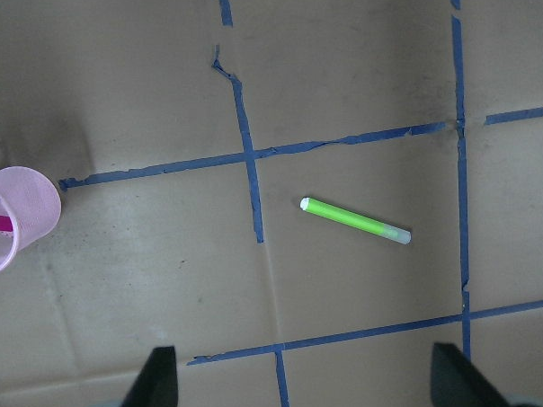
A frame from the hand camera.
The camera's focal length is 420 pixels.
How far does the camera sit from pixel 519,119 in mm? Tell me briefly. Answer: The camera is 464 millimeters from pixel 519,119.
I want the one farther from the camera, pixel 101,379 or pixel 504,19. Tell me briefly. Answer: Farther: pixel 101,379
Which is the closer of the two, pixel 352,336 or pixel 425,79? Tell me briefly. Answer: Pixel 425,79, I think.
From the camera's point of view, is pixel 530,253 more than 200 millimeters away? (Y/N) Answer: Y
